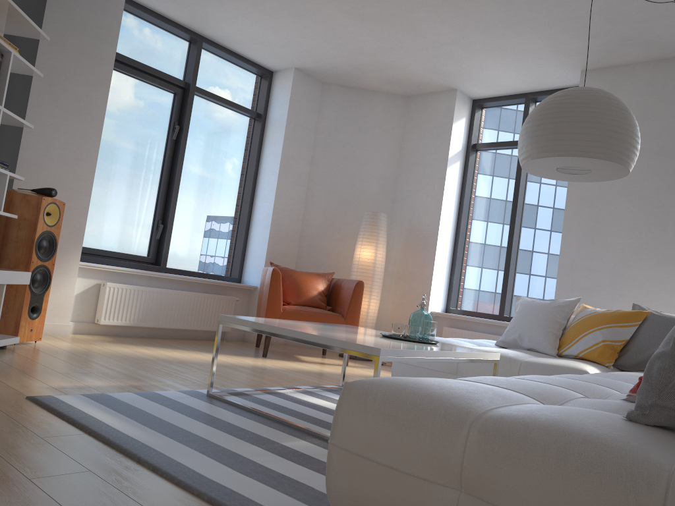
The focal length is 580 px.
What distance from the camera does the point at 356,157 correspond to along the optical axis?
664 centimetres

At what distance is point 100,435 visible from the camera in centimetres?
213

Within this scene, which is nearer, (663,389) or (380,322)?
(663,389)

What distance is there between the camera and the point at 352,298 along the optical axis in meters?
5.33

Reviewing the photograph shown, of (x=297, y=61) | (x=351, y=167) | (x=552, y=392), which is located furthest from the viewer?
(x=351, y=167)

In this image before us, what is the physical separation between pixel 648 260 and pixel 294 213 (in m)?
3.49

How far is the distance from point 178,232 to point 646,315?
4237mm

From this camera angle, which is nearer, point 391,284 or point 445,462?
point 445,462

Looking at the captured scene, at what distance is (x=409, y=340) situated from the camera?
308cm

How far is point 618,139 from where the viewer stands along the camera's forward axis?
9.23ft

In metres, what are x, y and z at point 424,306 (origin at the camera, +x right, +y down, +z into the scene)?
(0.49, 0.30, 3.29)

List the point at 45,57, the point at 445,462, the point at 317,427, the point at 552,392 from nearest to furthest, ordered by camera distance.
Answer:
the point at 445,462 → the point at 552,392 → the point at 317,427 → the point at 45,57

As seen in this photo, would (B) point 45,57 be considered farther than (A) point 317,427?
Yes

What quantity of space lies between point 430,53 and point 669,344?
4558 mm

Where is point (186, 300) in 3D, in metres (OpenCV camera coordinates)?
(-1.43, 0.45, 5.54)

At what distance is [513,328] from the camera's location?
4.24 m

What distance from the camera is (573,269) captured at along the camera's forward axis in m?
5.19

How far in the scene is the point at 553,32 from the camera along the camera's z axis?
4.78 meters

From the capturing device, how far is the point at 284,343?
645 cm

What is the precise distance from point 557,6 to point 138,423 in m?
4.06

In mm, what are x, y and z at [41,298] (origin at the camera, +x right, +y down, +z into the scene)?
(-2038, 311, 4030)

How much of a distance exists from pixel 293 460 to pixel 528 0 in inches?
149

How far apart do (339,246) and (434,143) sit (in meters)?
1.55
